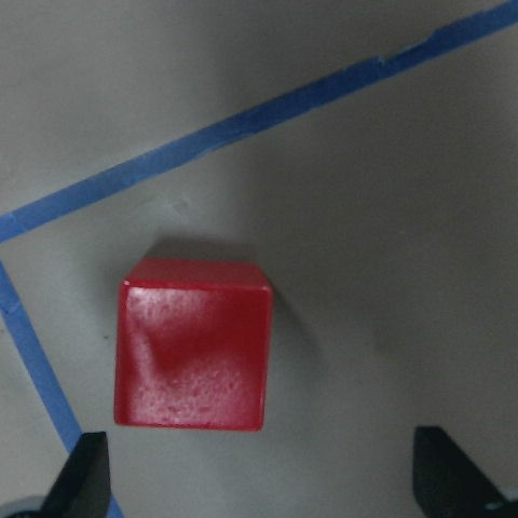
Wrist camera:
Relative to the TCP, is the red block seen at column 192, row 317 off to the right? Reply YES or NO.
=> NO.
